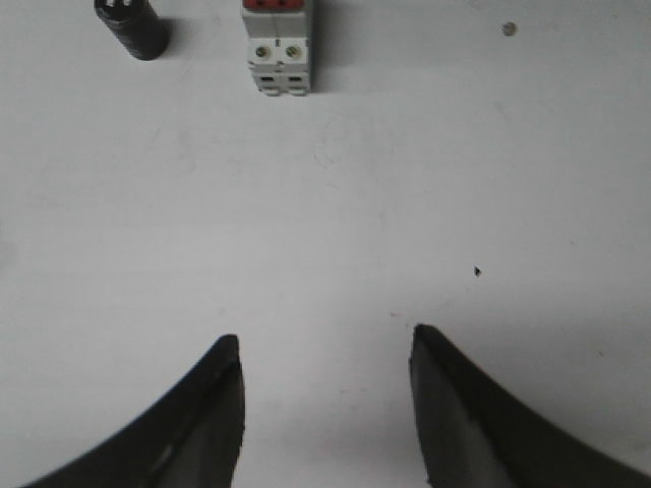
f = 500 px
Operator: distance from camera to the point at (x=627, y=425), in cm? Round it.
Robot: 30
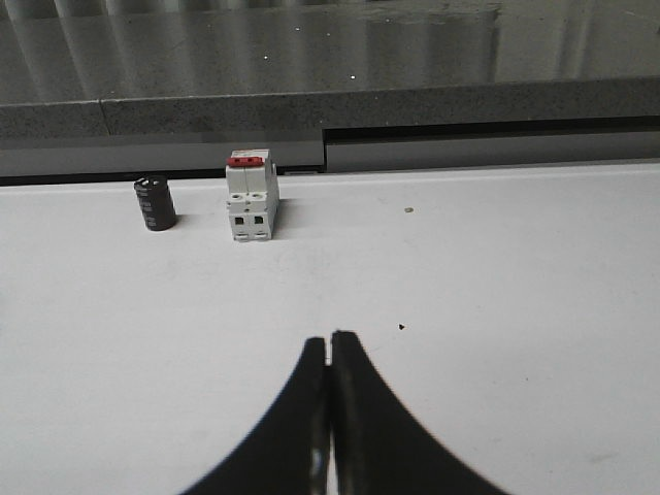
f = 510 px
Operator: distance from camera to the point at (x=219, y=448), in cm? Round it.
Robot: 29
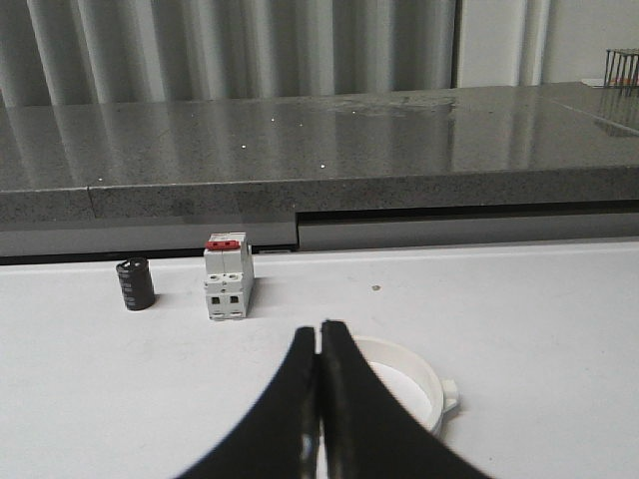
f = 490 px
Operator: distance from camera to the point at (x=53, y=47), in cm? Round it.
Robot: 107
